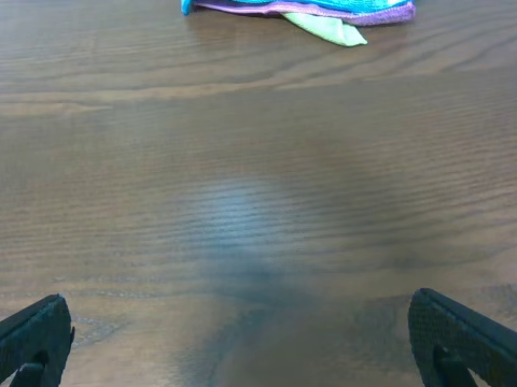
Input: Distance from the end of the fingers to the cloth at (329, 28), please. Use meters. Leave out the unit.
Output: 0.304
